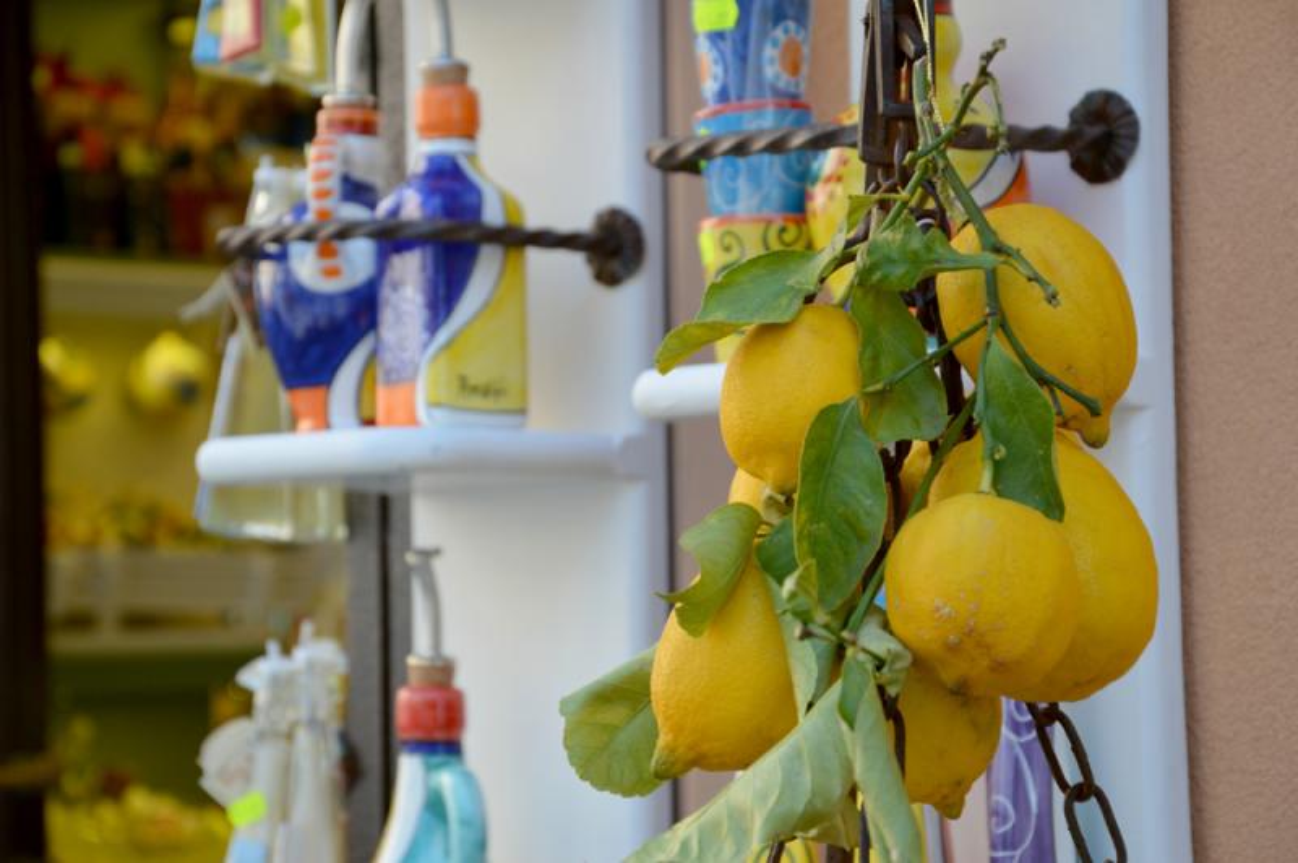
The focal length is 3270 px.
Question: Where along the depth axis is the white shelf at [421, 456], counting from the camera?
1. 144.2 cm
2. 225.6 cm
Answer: 1

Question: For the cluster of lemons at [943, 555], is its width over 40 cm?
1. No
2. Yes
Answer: 1

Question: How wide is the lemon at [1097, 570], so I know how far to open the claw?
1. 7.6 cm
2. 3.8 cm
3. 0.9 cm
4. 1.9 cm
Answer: 1

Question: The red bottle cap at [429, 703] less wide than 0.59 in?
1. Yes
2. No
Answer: 2

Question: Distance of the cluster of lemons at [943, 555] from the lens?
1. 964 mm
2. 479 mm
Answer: 1

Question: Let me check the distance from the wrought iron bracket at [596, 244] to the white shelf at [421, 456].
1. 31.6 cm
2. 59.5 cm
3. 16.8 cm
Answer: 3

